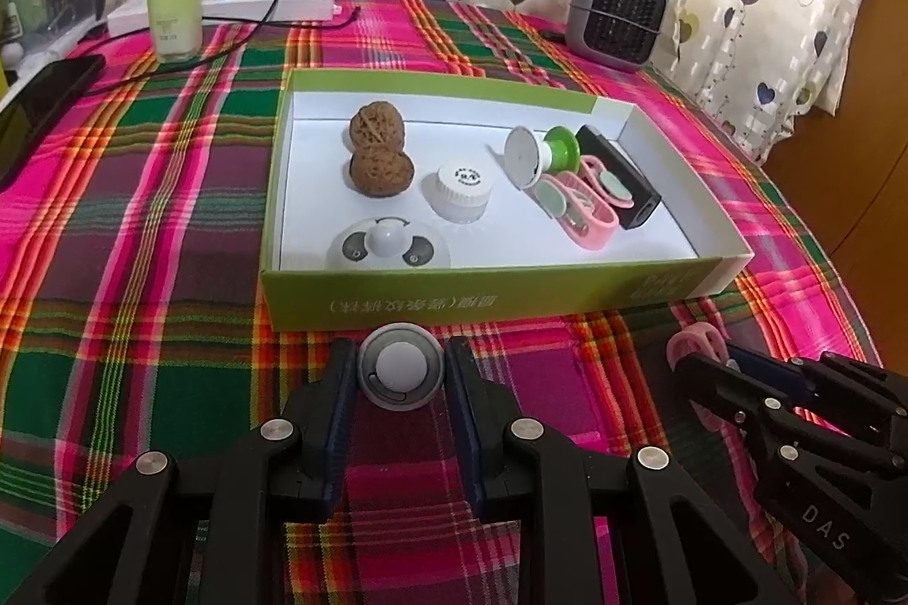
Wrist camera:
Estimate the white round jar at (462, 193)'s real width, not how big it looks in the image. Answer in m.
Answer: 0.027 metres
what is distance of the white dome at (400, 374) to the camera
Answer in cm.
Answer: 11.6 centimetres
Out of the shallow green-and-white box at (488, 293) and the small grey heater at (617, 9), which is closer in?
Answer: The shallow green-and-white box
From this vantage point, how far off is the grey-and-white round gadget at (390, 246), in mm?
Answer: 149 millimetres
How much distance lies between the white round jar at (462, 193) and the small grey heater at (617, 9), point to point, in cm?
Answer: 36.3 centimetres
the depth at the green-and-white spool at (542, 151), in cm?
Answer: 20.6 centimetres
